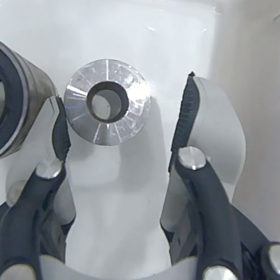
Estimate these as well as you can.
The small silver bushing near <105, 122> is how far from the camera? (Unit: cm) Approximately 11.9 cm.
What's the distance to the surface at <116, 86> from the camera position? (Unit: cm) Approximately 11.9 cm.
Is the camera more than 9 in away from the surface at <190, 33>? no
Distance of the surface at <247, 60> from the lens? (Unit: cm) 14.1 cm or so.
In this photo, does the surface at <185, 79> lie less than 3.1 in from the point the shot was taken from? no
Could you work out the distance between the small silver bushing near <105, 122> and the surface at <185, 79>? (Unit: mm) ~75 mm
